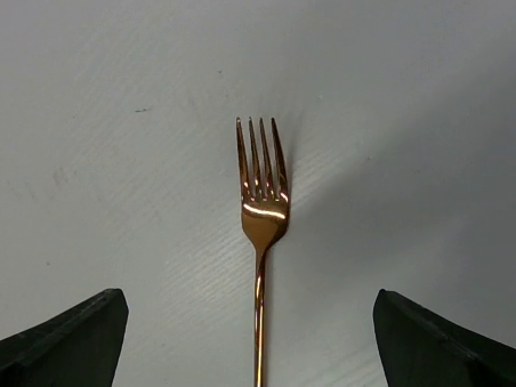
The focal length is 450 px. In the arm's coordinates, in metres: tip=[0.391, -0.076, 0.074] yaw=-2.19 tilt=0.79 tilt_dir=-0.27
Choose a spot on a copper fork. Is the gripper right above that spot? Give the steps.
Copper fork: at (260, 306)
Spot straight below the gripper: (298, 261)
Error right in the picture ≈ -0.018 m
Error up in the picture ≈ -0.023 m
Picture right, in the arm's axes = (cos(yaw), sin(yaw)) = (cos(-2.19), sin(-2.19)) = (-0.580, -0.814)
Picture up, in the arm's axes = (-sin(yaw), cos(yaw)) = (0.814, -0.580)
Move = error right · picture right + error up · picture up = -0.018 · (-0.580, -0.814) + (-0.023) · (0.814, -0.580) = (-0.008, 0.028) m
Target = tip + move = (0.391, -0.076) + (-0.008, 0.028) = (0.383, -0.048) m
Distance to move = √((-0.008)² + 0.028²) = 0.029 m
Lined up (within 0.02 m)? 0.029 ≥ 0.02, so no
